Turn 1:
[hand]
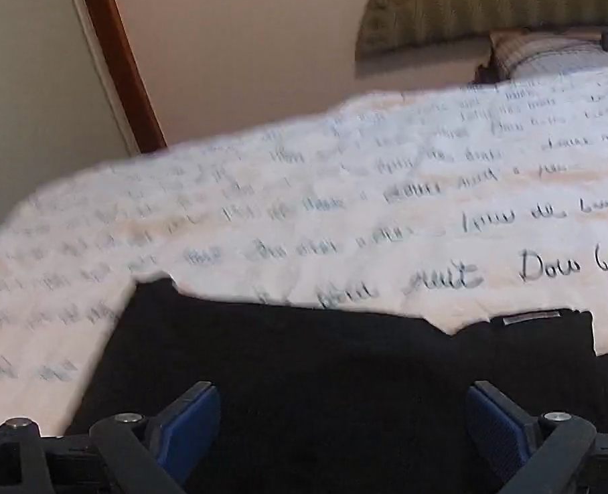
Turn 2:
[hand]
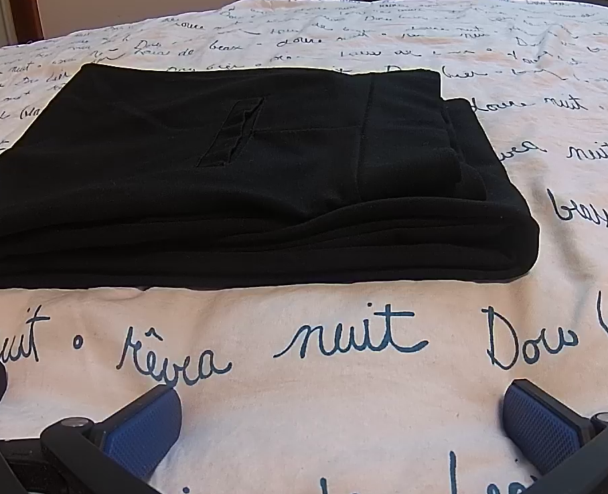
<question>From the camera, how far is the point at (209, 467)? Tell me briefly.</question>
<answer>The depth of the point at (209, 467) is 5.4 inches.</answer>
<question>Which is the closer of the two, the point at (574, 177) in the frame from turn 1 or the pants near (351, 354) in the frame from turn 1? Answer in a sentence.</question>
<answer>For the point at (574, 177) in the frame from turn 1 versus the pants near (351, 354) in the frame from turn 1, closer to the camera is the pants near (351, 354) in the frame from turn 1.</answer>
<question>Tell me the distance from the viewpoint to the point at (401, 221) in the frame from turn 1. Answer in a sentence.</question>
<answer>The camera's distance to the point at (401, 221) in the frame from turn 1 comes out to 14.8 inches.</answer>
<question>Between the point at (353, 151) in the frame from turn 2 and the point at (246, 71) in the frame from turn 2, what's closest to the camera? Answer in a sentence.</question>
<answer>Between the point at (353, 151) in the frame from turn 2 and the point at (246, 71) in the frame from turn 2, the lens is nearest to the point at (353, 151) in the frame from turn 2.</answer>
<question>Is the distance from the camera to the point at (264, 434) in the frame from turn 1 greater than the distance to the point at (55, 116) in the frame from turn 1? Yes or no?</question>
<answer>no</answer>
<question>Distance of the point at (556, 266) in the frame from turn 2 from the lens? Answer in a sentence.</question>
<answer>Along the camera's viewing axis, the point at (556, 266) in the frame from turn 2 is 7.3 inches out.</answer>
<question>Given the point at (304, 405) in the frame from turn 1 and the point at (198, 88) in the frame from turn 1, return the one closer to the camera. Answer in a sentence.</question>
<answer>Between the point at (304, 405) in the frame from turn 1 and the point at (198, 88) in the frame from turn 1, the one that comes first in depth is the point at (304, 405) in the frame from turn 1.</answer>
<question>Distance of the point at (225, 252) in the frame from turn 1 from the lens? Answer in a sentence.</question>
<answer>From the look of it, the point at (225, 252) in the frame from turn 1 is 16.3 inches from the camera.</answer>
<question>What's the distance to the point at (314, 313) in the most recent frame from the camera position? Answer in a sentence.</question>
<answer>The depth of the point at (314, 313) in the most recent frame is 7.2 inches.</answer>
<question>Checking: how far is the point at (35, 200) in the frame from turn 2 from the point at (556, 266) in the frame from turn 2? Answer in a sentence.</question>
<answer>The real-world distance between the point at (35, 200) in the frame from turn 2 and the point at (556, 266) in the frame from turn 2 is approximately 9.1 inches.</answer>
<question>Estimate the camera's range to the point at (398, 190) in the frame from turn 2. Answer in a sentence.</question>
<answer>The camera sees the point at (398, 190) in the frame from turn 2 at a depth of 8.2 inches.</answer>
